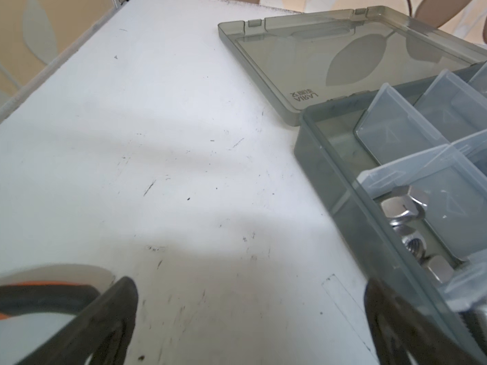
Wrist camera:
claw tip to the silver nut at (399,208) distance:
10.9 cm
